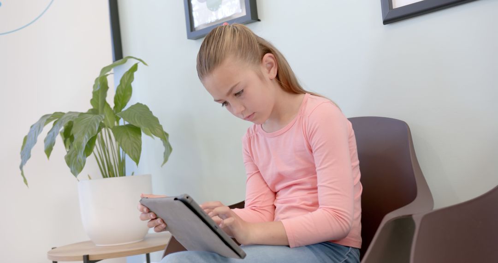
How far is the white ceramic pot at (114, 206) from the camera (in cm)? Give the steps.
Edge pixels: (77, 190), (152, 190)
True size ≈ 27.4 cm
Size in pixels = 152 - 77 = 75 px
Focal length ≈ 470 px
Depth = focal length · true size / size in pixels = 470 · 27.4 / 75 = 171.7 cm
